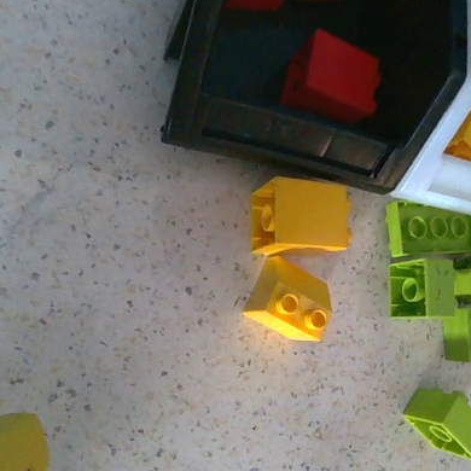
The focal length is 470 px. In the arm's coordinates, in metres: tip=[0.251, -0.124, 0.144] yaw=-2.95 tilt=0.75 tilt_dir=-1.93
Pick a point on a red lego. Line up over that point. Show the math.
Red lego: pixel (332, 81)
Spot straight below the gripper: (148, 382)
Gap right in the image ≈ 0.075 m
Gap up in the image ≈ 0.145 m
Image right, in the arm's axes = (cos(yaw), sin(yaw)) = (cos(-2.95), sin(-2.95)) = (-0.982, -0.190)
Image up, in the arm's axes = (-sin(yaw), cos(yaw)) = (0.190, -0.982)
Move = gap right × image right + gap up × image up = 0.075 × (-0.982, -0.190) + 0.145 × (0.190, -0.982) = (-0.046, -0.157) m
New position = tip + move = (0.251, -0.124) + (-0.046, -0.157) = (0.205, -0.281) m
Distance to move = √((-0.046)² + (-0.157)²) = 0.164 m
Lined up already (within 0.02 m)? 0.164 ≥ 0.02, so no
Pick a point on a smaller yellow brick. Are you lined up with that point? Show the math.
Smaller yellow brick: pixel (289, 301)
Spot straight below the gripper: (148, 382)
Gap right in the image ≈ 0.054 m
Gap up in the image ≈ 0.037 m
Image right, in the arm's axes = (cos(yaw), sin(yaw)) = (cos(-2.95), sin(-2.95)) = (-0.982, -0.190)
Image up, in the arm's axes = (-sin(yaw), cos(yaw)) = (0.190, -0.982)
Move = gap right × image right + gap up × image up = 0.054 × (-0.982, -0.190) + 0.037 × (0.190, -0.982) = (-0.046, -0.047) m
New position = tip + move = (0.251, -0.124) + (-0.046, -0.047) = (0.205, -0.171) m
Distance to move = √((-0.046)² + (-0.047)²) = 0.066 m
Lined up (within 0.02 m)? 0.066 ≥ 0.02, so no
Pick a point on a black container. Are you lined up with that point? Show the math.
Black container: pixel (407, 21)
Spot straight below the gripper: (148, 382)
Gap right in the image ≈ 0.111 m
Gap up in the image ≈ 0.179 m
Image right, in the arm's axes = (cos(yaw), sin(yaw)) = (cos(-2.95), sin(-2.95)) = (-0.982, -0.190)
Image up, in the arm's axes = (-sin(yaw), cos(yaw)) = (0.190, -0.982)
Move = gap right × image right + gap up × image up = 0.111 × (-0.982, -0.190) + 0.179 × (0.190, -0.982) = (-0.075, -0.197) m
New position = tip + move = (0.251, -0.124) + (-0.075, -0.197) = (0.176, -0.321) m
Distance to move = √((-0.075)² + (-0.197)²) = 0.211 m
Lined up (within 0.02 m)? 0.211 ≥ 0.02, so no
